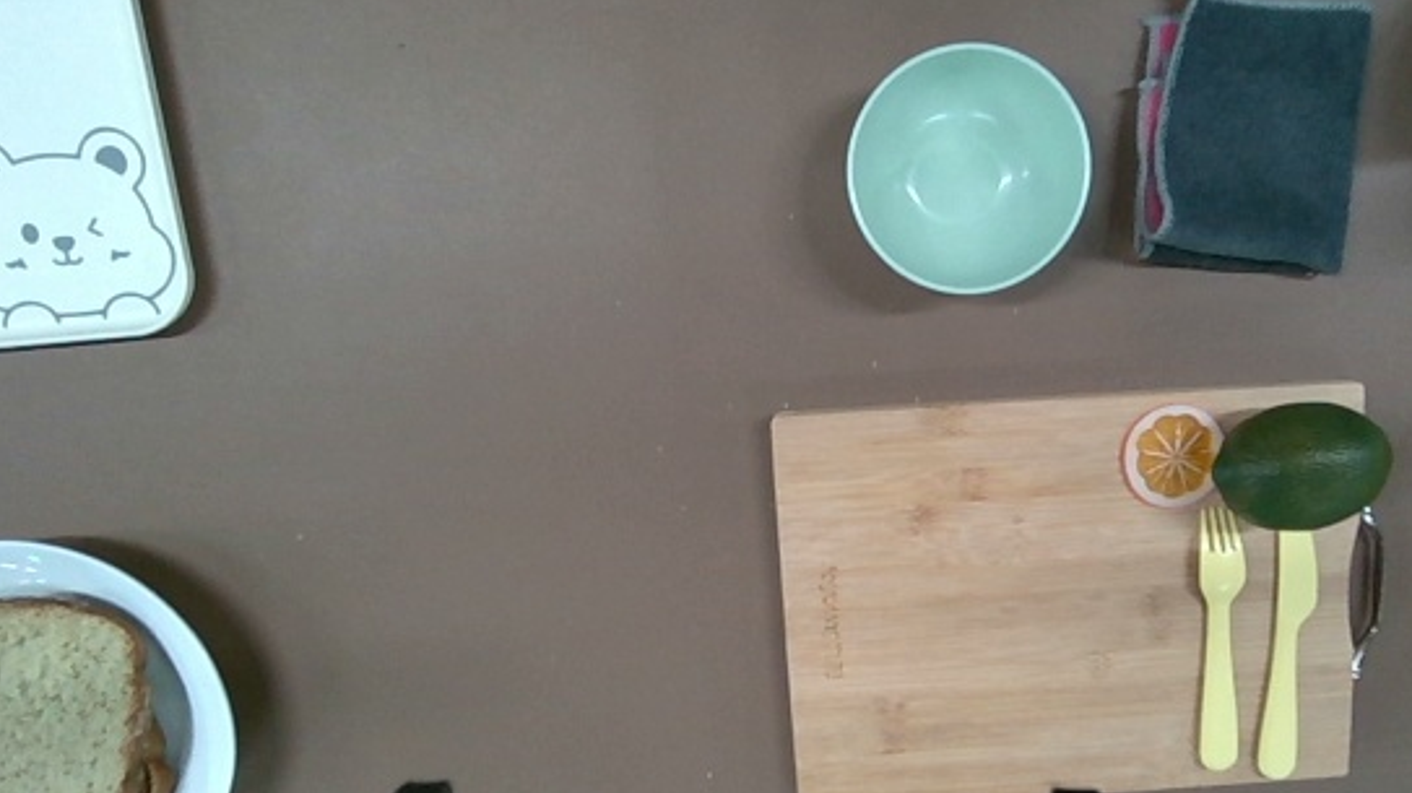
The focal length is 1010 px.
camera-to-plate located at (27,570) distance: 554 millimeters.
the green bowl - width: 120 millimeters.
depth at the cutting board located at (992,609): 576 millimeters.
